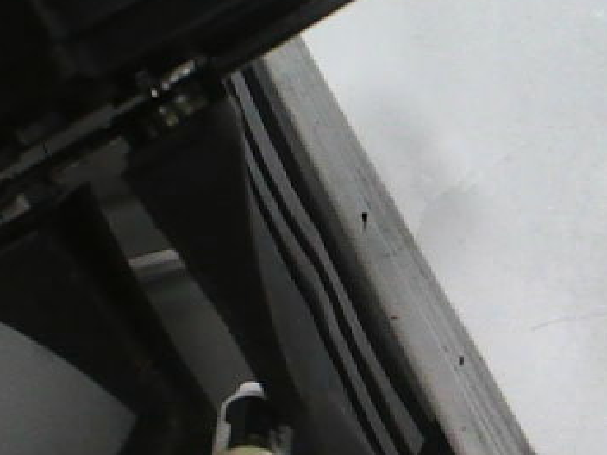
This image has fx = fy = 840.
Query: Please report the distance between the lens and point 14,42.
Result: 135 millimetres
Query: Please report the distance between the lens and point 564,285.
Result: 233 millimetres
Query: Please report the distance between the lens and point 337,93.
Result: 304 millimetres
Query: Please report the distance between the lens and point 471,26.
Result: 279 millimetres
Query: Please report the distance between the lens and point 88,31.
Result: 136 millimetres
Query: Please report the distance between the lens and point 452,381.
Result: 245 millimetres
